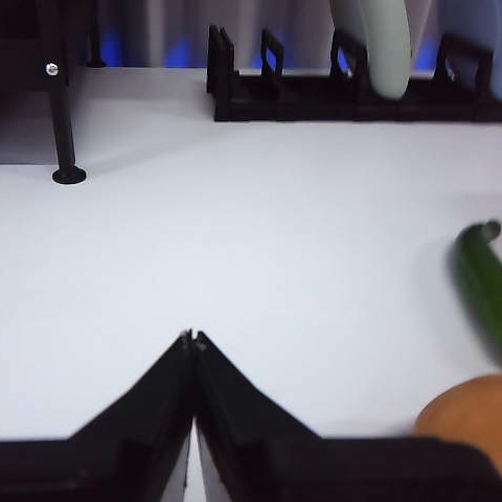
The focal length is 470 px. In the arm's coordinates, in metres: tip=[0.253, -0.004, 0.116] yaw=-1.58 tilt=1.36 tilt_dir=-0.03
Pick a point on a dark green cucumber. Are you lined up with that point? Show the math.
Dark green cucumber: pixel (491, 288)
Where the gripper would land if lowered vertically: below the image
Offset right in the image ≈ 0.176 m
Offset up in the image ≈ 0.122 m
Image right, in the arm's axes = (cos(yaw), sin(yaw)) = (cos(-1.58), sin(-1.58)) = (-0.009, -1.000)
Image up, in the arm's axes = (-sin(yaw), cos(yaw)) = (1.000, -0.009)
Move = offset right × image right + offset up × image up = 0.176 × (-0.009, -1.000) + 0.122 × (1.000, -0.009) = (0.120, -0.177) m
New position = tip + move = (0.253, -0.004) + (0.120, -0.177) = (0.373, -0.181) m
Distance to move = √(0.120² + (-0.177)²) = 0.214 m
Lined up (within 0.02 m)? 0.214 ≥ 0.02, so no
